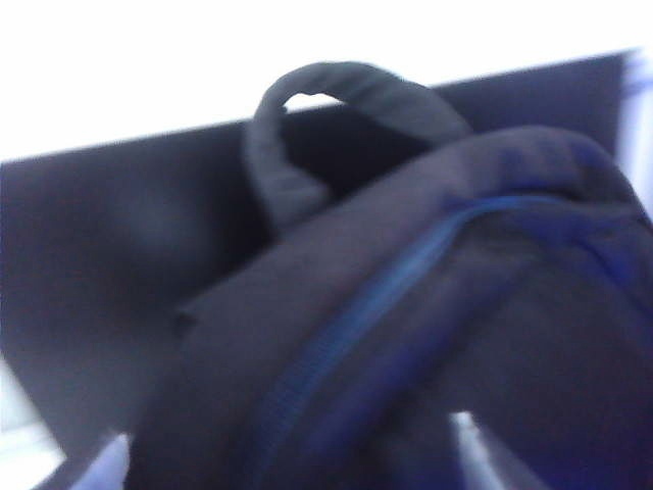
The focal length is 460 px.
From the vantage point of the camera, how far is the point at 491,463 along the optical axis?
3.10 inches

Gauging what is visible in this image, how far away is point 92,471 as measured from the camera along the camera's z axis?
8.1cm

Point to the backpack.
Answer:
(429, 327)

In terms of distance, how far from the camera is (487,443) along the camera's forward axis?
0.275 ft

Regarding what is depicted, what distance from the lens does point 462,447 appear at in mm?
93

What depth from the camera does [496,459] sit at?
3.12 inches

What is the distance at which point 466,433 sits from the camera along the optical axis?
90mm
